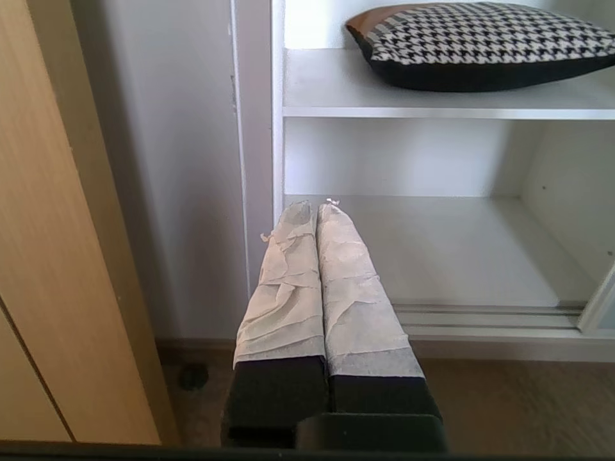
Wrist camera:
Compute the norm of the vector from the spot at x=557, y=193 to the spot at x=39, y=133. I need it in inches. Roughly 50.3 inches.
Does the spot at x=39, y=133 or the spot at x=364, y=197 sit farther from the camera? The spot at x=364, y=197.
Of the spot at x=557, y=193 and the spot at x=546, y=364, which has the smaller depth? The spot at x=546, y=364.
